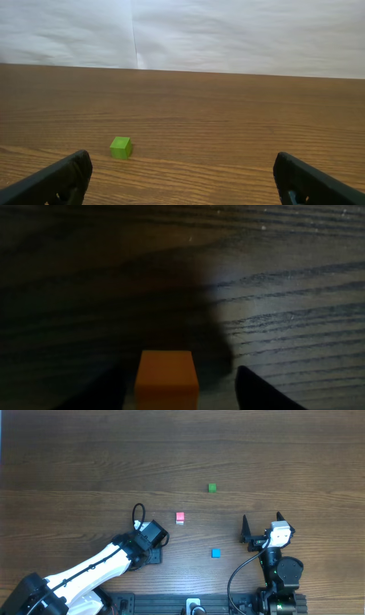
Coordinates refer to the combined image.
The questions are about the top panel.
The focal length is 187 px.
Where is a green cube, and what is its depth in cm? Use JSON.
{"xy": [121, 147], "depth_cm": 30.5}
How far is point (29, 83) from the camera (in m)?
0.555
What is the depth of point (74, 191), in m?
0.086
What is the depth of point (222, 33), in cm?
55.7
